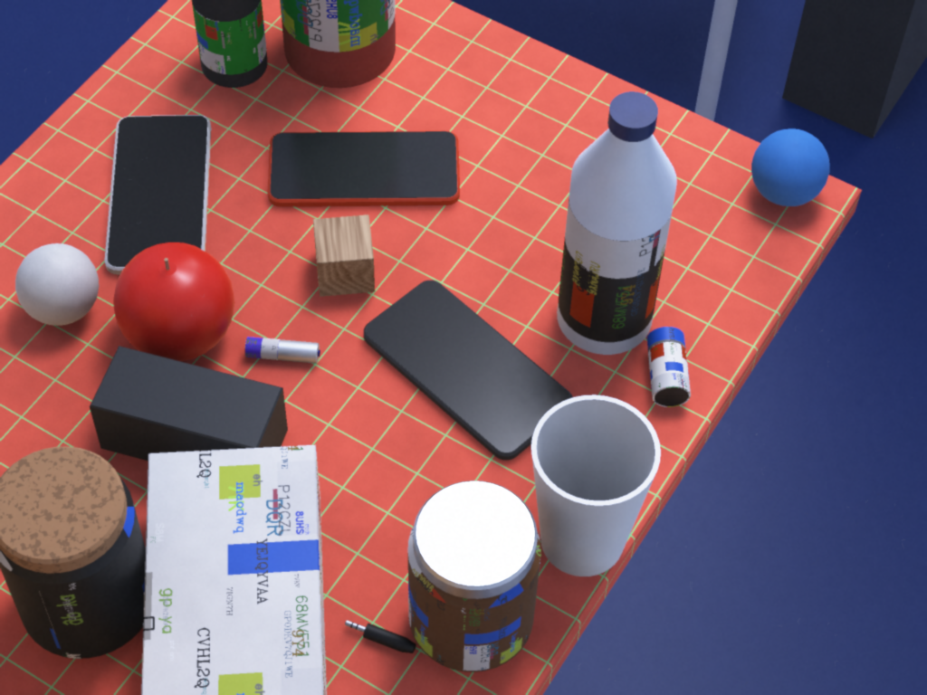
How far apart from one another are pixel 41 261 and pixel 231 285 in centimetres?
13.0

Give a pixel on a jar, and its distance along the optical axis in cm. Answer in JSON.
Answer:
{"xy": [71, 552], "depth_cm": 103.2}

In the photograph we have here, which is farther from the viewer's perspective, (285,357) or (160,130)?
(160,130)

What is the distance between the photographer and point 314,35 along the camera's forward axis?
136.4 cm

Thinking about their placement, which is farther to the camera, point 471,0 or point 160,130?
point 471,0

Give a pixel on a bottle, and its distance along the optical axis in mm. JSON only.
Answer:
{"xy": [616, 231], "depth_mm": 1156}

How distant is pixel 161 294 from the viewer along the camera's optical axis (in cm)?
120.3

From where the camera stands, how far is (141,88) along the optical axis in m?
1.404

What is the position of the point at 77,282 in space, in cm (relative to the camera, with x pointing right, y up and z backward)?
(-26.3, 4.4, -123.9)

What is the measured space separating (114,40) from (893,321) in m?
1.182

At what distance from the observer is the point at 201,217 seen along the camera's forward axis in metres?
1.322

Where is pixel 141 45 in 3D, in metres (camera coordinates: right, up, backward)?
(-0.253, 0.238, -1.429)

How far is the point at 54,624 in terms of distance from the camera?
1.087m

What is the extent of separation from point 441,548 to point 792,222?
0.438 metres

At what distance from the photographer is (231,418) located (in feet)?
3.838

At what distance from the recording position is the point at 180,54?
1.424 meters

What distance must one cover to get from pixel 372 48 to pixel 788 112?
132.6cm

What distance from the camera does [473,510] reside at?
106.8 cm

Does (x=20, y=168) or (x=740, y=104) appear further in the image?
(x=740, y=104)
